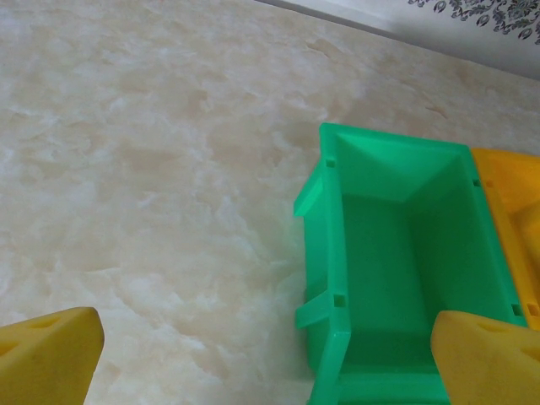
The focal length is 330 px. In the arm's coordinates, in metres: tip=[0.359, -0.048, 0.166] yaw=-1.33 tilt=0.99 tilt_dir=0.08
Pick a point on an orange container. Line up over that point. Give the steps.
Orange container: at (509, 173)
Where the gripper would land: (215, 364)
Error right in the picture ≈ 0.221 m
Error up in the picture ≈ 0.140 m
Picture right, in the arm's axes = (cos(yaw), sin(yaw)) = (cos(-1.33), sin(-1.33)) = (0.238, -0.971)
Picture up, in the arm's axes = (-sin(yaw), cos(yaw)) = (0.971, 0.238)
Move = error right * picture right + error up * picture up = 0.221 * (0.238, -0.971) + 0.140 * (0.971, 0.238) = (0.189, -0.181) m
Goal = tip + move = (0.359, -0.048) + (0.189, -0.181) = (0.548, -0.229) m
Length of the move = sqrt(0.189^2 + (-0.181)^2) = 0.262 m
Lined up already (within 0.02 m)? 0.262 >= 0.02, so no
